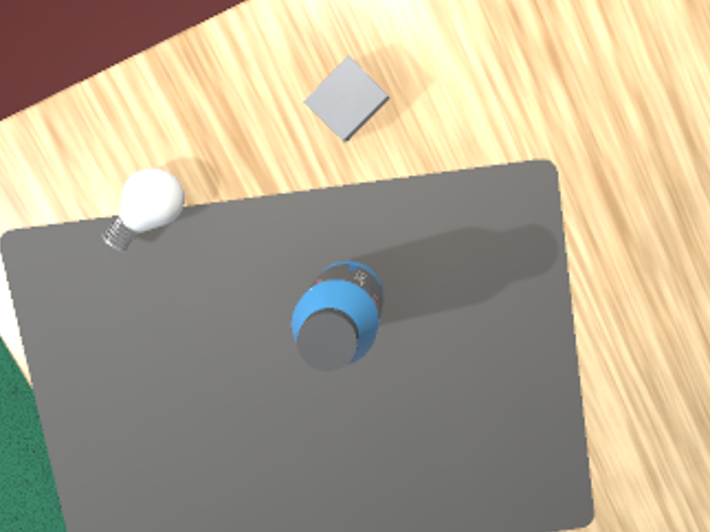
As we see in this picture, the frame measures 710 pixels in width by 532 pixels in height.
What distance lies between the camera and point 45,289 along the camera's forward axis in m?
0.549

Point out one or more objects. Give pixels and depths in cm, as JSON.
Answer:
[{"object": "bulb", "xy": [146, 205], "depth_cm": 50.0}, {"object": "block", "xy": [346, 100], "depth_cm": 48.5}, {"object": "bottle", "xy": [339, 315], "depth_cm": 41.0}]

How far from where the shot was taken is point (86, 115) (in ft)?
1.742

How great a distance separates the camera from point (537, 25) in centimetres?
50.0

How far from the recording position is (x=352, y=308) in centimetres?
43.1

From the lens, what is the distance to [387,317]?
1.753ft

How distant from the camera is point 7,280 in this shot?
0.550 m

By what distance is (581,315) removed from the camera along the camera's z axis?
0.524 meters
